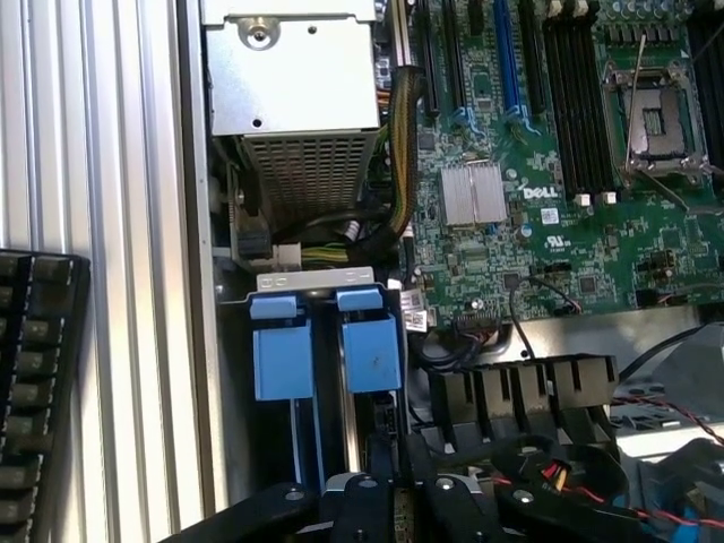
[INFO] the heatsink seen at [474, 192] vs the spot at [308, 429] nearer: the spot at [308, 429]
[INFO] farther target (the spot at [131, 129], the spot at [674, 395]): the spot at [131, 129]
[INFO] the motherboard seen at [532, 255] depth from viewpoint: 32 centimeters
